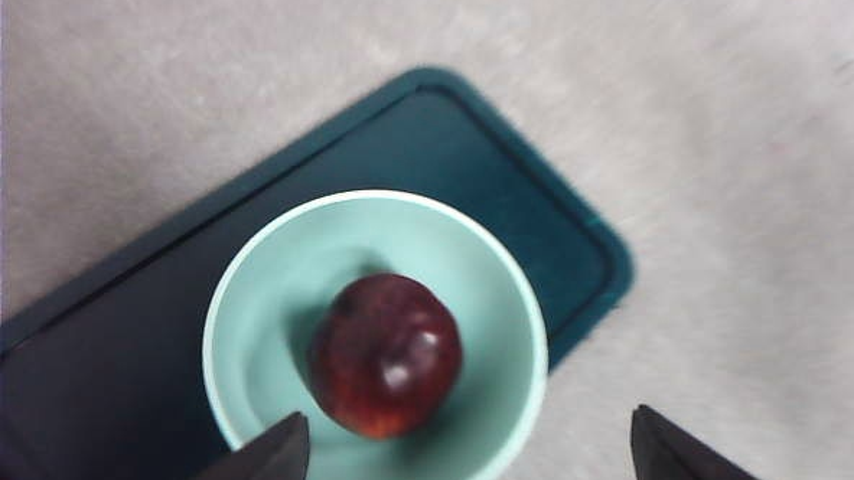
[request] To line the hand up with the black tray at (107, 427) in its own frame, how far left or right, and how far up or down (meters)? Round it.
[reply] Left 0.14 m / down 0.08 m.
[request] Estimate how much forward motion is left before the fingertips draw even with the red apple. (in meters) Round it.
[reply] Approximately 0.11 m.
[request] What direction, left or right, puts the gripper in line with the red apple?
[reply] Left.
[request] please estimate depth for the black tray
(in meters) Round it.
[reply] Approximately 0.25 m.
